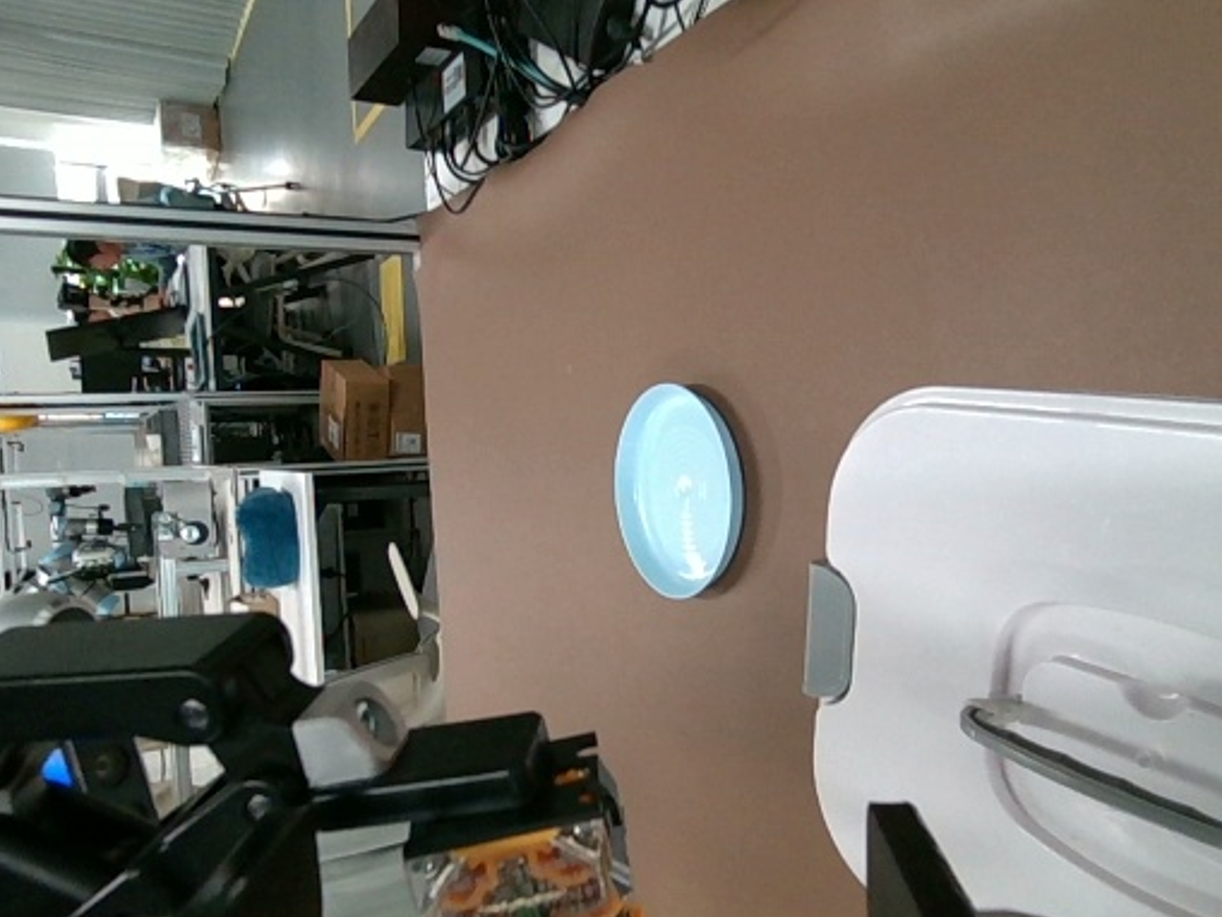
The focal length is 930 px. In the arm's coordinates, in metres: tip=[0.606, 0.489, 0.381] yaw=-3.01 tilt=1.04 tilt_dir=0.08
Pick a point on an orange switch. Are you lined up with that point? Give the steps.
Orange switch: pixel (517, 901)
Going straight down, the gripper lands at: (592, 821)
Offset right in the picture ≈ -0.002 m
Offset up in the picture ≈ -0.012 m
Picture right, in the arm's axes = (cos(yaw), sin(yaw)) = (cos(-3.01), sin(-3.01)) = (-0.991, -0.131)
Picture up, in the arm's axes = (-sin(yaw), cos(yaw)) = (0.131, -0.991)
Move = offset right × picture right + offset up × picture up = -0.002 × (-0.991, -0.131) + (-0.012) × (0.131, -0.991) = (0.000, 0.012) m
Goal = tip + move = (0.606, 0.489) + (0.000, 0.012) = (0.606, 0.501) m
Distance to move = √(0.000² + 0.012²) = 0.012 m
Lined up (within 0.02 m)? 0.012 < 0.02, so yes
